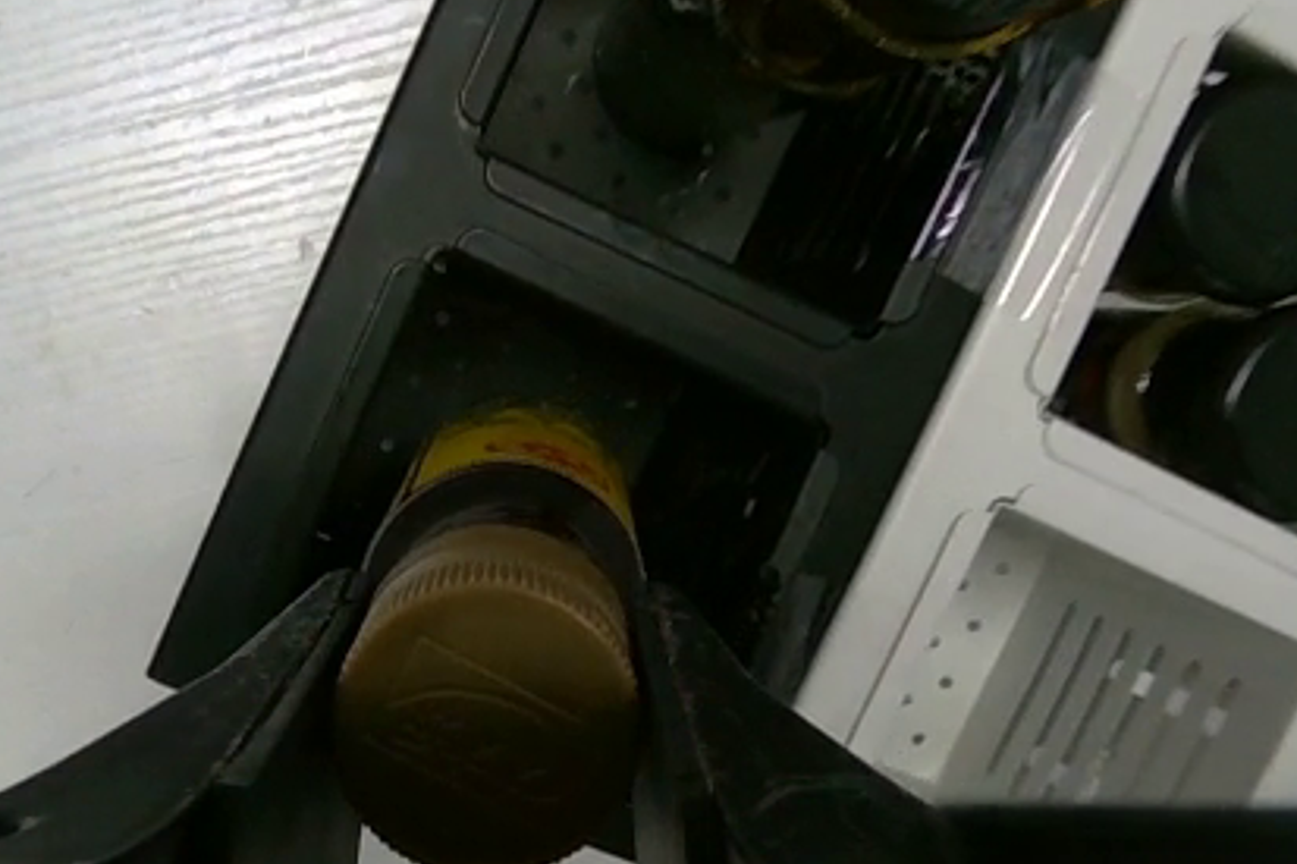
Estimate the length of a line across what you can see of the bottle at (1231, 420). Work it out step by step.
Physical size: about 3.5 cm
Endpoints: (1202, 482), (1286, 306)
Size in pixels = sqrt((1286 - 1202)^2 + (482 - 306)^2) = 195 px
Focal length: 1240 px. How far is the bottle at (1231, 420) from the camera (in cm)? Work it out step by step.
Distance from the camera = focal length * physical size / size in pixels = 1240 * 3.5 / 195 = 22.3 cm
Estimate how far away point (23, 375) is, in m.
0.322
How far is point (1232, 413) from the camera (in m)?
0.223
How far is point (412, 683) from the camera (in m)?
0.114
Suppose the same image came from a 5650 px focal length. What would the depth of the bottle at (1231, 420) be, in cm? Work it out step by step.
Distance from the camera = focal length * physical size / size in pixels = 5650 * 3.5 / 195 = 101.4 cm
